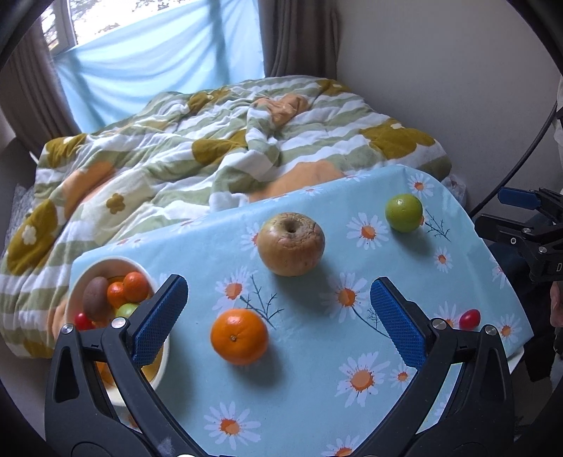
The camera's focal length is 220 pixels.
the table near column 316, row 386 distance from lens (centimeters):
17.4
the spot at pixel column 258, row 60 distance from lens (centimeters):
118.5
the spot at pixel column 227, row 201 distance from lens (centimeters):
46.3
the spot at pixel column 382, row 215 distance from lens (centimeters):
29.9
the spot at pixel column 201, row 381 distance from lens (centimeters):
17.7
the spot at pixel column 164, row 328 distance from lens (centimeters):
7.8
